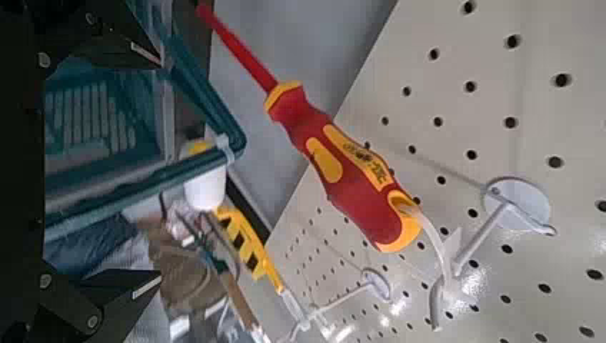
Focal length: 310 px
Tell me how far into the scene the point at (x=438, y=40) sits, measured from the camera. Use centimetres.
17.8
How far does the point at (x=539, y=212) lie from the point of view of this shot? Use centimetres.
17.1
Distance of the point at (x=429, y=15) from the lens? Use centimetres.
17.6
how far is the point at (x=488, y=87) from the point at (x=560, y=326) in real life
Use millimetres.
153
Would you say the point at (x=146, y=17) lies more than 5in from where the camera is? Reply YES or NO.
YES
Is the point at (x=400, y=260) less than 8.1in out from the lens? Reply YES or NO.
NO
